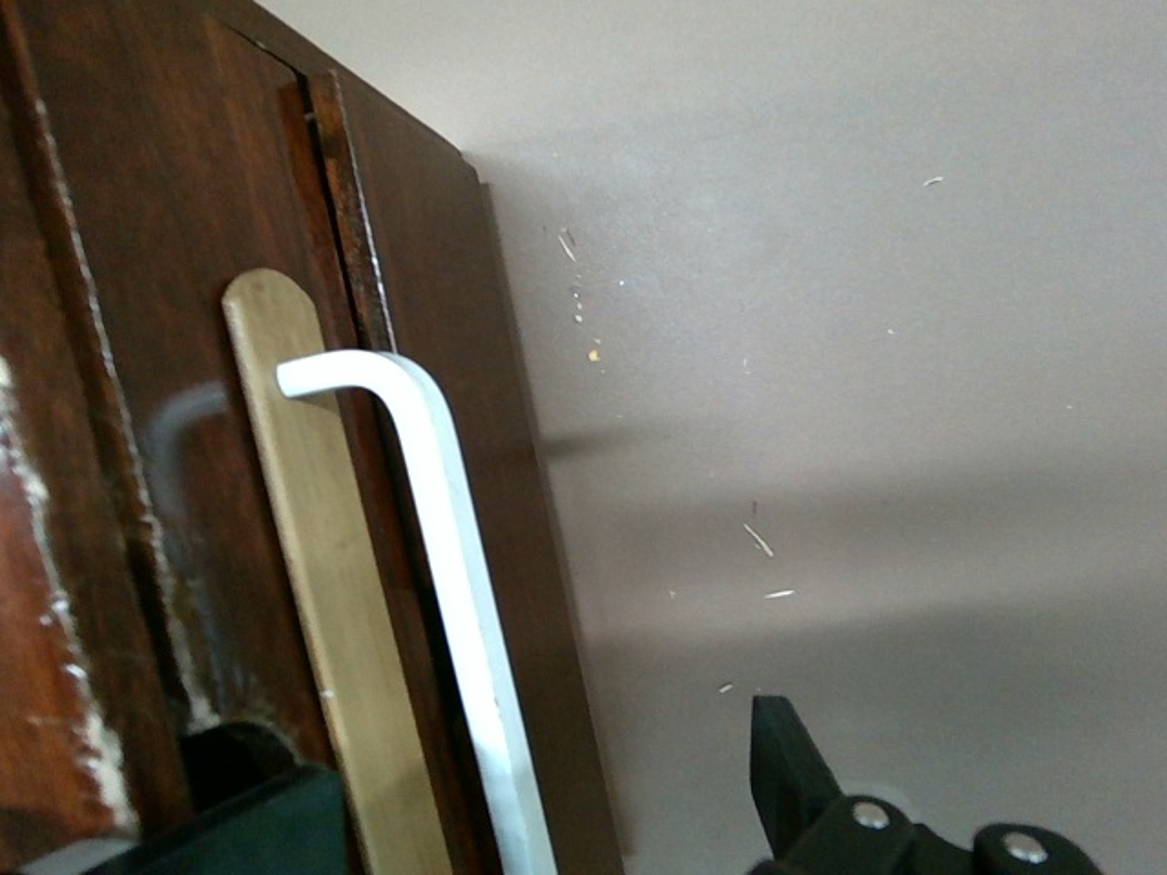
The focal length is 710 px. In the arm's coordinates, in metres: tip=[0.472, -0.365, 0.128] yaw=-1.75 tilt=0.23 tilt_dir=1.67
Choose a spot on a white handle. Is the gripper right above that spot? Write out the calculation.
White handle: at (407, 391)
Where the gripper would land: (544, 712)
Error right in the image ≈ -0.022 m
Error up in the image ≈ 0.076 m
Image right, in the arm's axes = (cos(yaw), sin(yaw)) = (cos(-1.75), sin(-1.75)) = (-0.178, -0.984)
Image up, in the arm's axes = (-sin(yaw), cos(yaw)) = (0.984, -0.178)
Move = error right · image right + error up · image up = -0.022 · (-0.178, -0.984) + 0.076 · (0.984, -0.178) = (0.079, 0.008) m
Target = tip + move = (0.472, -0.365) + (0.079, 0.008) = (0.551, -0.357) m
Distance to move = √(0.079² + 0.008²) = 0.079 m
Lined up (within 0.02 m)? 0.079 ≥ 0.02, so no
